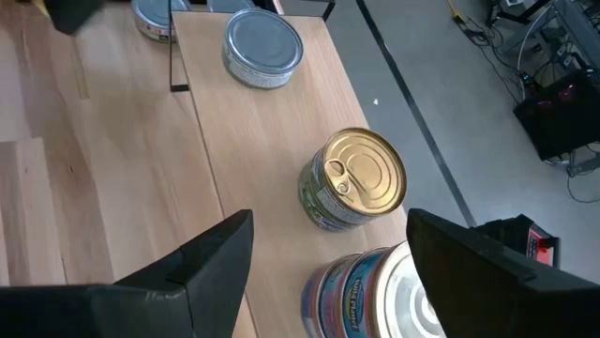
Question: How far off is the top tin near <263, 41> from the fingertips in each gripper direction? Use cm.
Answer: Left 5.6 cm, up 6.9 cm and forward 25.1 cm

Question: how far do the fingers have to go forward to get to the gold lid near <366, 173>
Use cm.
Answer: Approximately 15.5 cm

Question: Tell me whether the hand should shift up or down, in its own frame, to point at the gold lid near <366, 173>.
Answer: Down

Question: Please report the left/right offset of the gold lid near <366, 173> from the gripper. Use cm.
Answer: Right 4.2 cm

